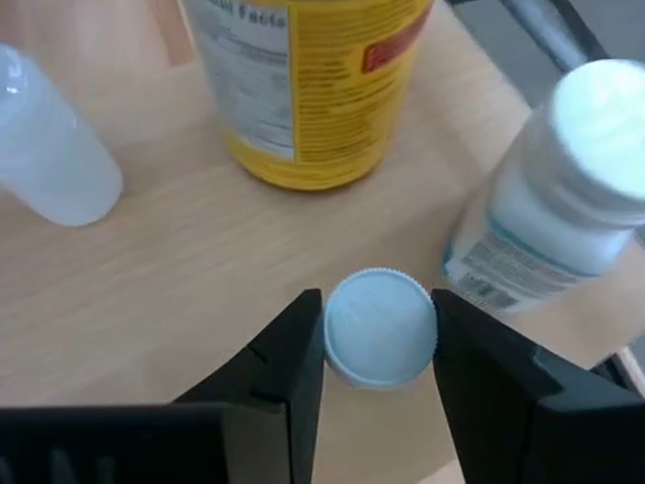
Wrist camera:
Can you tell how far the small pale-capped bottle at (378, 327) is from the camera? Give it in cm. 10 cm
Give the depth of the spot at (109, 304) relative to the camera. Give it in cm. 16 cm
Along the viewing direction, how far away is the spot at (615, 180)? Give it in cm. 9 cm
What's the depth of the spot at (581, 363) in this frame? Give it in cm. 16 cm
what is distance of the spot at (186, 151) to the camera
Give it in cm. 19 cm
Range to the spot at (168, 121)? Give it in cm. 19 cm
